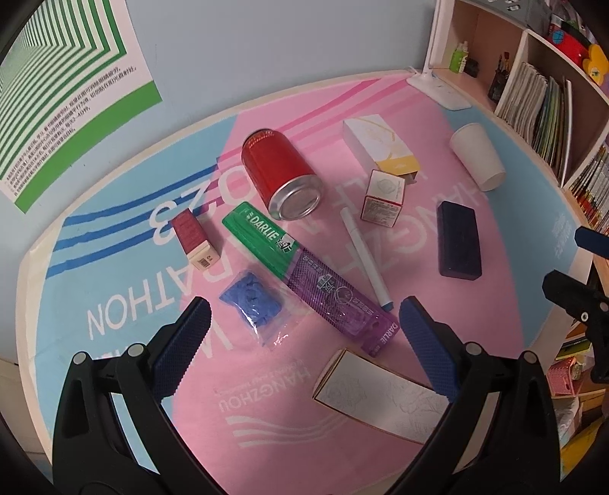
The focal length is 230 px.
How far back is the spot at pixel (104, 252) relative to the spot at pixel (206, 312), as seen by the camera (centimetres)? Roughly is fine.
Depth difference is 16 centimeters.
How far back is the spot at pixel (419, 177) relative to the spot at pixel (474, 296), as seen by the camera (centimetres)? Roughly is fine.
Depth difference is 8 centimeters.
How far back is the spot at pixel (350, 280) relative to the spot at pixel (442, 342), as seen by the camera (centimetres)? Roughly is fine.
Depth difference is 16 centimeters.
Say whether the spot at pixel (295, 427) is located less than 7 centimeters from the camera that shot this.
nope
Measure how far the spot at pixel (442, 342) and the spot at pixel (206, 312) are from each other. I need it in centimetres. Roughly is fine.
The distance is about 10 centimeters.
